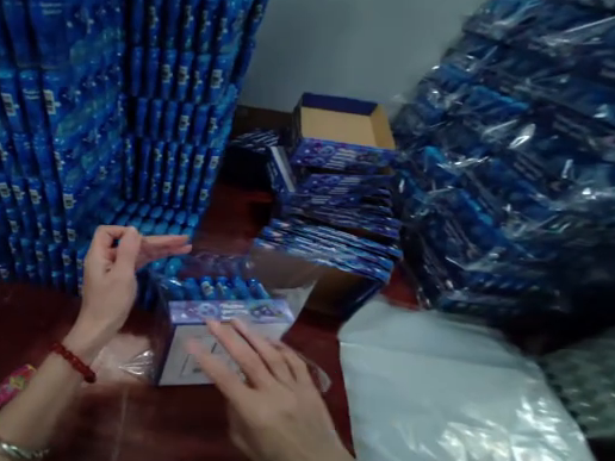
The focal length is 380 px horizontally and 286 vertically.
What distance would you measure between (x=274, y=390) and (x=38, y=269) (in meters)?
0.370

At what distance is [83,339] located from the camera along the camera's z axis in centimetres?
26.9

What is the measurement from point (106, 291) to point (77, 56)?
26.3 centimetres

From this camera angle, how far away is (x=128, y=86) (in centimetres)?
39.3

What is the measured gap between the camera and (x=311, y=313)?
0.662 metres

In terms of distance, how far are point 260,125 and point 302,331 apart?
0.644 m

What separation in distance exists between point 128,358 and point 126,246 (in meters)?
0.286

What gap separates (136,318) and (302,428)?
1.010 feet

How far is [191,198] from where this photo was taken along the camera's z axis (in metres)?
0.554

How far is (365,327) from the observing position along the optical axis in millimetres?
631

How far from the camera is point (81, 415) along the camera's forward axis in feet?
1.279

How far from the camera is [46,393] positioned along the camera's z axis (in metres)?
0.247

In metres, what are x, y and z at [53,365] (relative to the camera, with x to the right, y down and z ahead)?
(-0.188, 0.143, 0.253)

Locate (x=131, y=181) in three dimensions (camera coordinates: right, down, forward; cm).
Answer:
(-25.5, -9.7, 52.1)

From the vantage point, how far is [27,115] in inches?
9.80

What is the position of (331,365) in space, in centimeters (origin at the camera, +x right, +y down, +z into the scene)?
(2.5, 23.8, 57.2)

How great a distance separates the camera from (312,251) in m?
0.574
